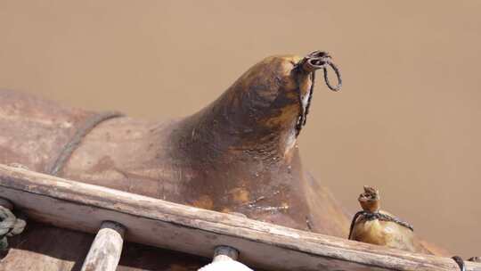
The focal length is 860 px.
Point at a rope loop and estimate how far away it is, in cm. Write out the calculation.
Location: (311, 69)
Edge pixels: (297, 135), (324, 52)
Size in pixels = sqrt((324 - 297)**2 + (135 - 52)**2) = 87 px
Actual size ~ 14.0 cm
Depth = focal length * actual size / size in pixels = 860 * 14.0 / 87 = 138.4 cm
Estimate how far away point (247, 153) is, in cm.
146.3
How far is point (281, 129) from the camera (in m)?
1.456
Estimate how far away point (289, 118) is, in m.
1.446
